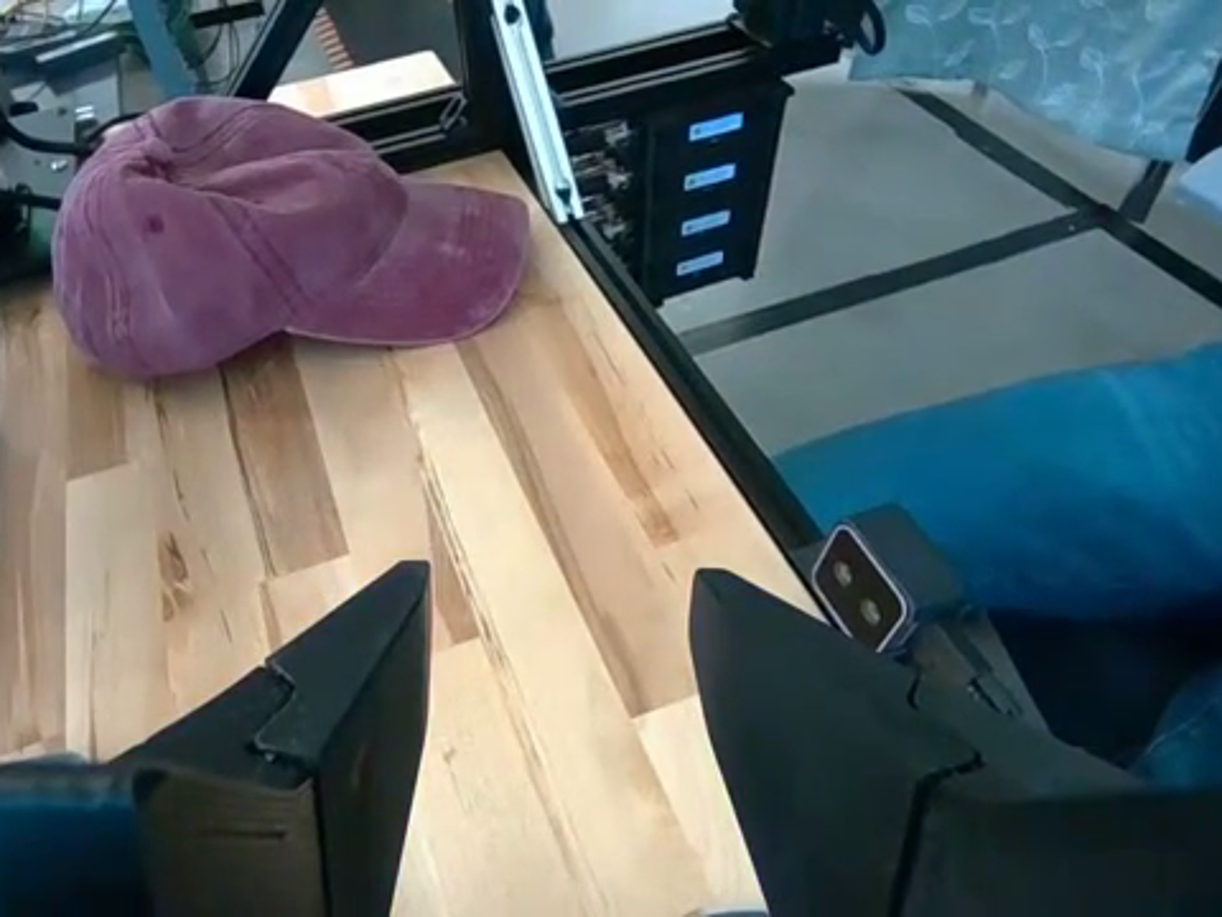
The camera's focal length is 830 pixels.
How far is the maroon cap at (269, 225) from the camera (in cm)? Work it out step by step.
Real span ≈ 25.7 cm
Opposite edges: (55, 251), (515, 197)
Apparent span = √((515 - 55)² + (251 - 197)²) = 463 px
Depth = focal length · real span / apparent span = 830 · 25.7 / 463 = 46.1 cm
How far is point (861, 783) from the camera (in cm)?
6.8
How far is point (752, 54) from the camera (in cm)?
62.8
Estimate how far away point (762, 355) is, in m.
1.581
